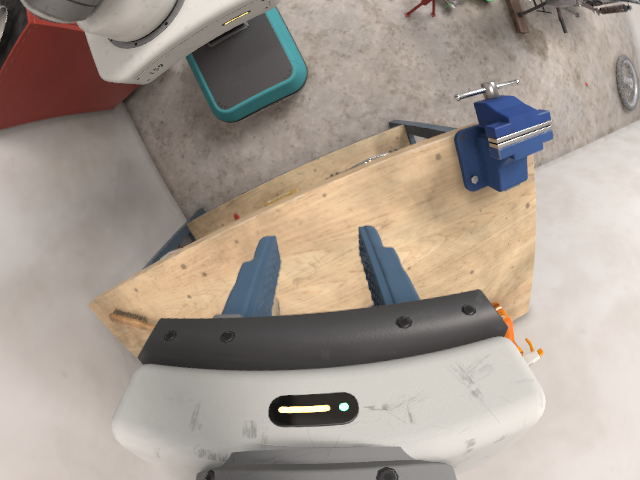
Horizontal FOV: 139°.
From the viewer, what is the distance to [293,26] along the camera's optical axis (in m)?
0.993

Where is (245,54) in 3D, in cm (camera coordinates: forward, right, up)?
(83.9, -29.5, 73.5)

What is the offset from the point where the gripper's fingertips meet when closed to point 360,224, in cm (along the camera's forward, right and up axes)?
(34.5, 8.0, 3.3)

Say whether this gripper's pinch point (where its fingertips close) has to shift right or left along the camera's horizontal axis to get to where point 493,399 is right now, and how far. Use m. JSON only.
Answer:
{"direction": "right", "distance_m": 0.038}

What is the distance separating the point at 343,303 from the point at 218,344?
550 mm

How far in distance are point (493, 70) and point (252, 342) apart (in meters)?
1.757

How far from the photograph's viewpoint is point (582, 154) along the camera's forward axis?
117.7cm

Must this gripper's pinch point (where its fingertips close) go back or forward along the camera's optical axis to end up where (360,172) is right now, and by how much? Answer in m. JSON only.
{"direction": "forward", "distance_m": 0.298}

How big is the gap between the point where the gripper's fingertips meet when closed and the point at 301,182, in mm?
997

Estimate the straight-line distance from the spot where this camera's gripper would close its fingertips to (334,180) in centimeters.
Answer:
32.7

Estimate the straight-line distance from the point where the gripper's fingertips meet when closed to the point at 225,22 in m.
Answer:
0.388

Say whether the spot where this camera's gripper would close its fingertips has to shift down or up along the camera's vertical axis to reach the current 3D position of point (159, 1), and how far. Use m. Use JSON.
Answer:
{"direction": "up", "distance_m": 0.324}

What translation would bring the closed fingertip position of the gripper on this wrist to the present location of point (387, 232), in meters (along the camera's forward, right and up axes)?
(0.355, 0.137, 0.018)

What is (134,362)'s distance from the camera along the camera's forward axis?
72.6cm

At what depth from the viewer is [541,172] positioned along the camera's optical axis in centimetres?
127.1

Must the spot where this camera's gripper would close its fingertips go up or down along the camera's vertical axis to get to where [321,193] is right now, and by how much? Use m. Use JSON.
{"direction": "up", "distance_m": 0.088}

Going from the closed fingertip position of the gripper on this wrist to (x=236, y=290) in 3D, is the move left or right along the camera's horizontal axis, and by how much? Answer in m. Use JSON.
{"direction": "left", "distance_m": 0.036}

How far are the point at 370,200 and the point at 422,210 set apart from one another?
0.112 meters

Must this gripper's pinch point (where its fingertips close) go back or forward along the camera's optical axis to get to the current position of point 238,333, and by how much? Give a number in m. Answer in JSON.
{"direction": "back", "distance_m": 0.093}

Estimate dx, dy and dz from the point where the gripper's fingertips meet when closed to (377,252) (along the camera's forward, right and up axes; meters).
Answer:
(-0.037, 0.029, -0.003)
